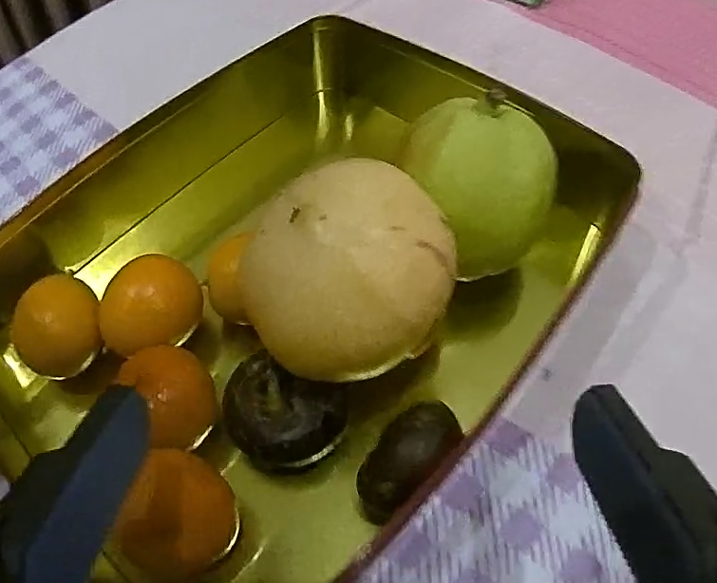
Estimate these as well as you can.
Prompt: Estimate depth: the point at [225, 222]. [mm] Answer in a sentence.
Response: The image puts the point at [225, 222] at a depth of 254 mm.

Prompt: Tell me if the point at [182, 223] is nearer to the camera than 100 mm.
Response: no

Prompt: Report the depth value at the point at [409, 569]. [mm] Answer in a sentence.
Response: The camera sees the point at [409, 569] at a depth of 175 mm.

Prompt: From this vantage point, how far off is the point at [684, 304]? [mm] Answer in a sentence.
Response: The point at [684, 304] appears at a camera distance of 225 mm.

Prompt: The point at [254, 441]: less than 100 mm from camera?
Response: no

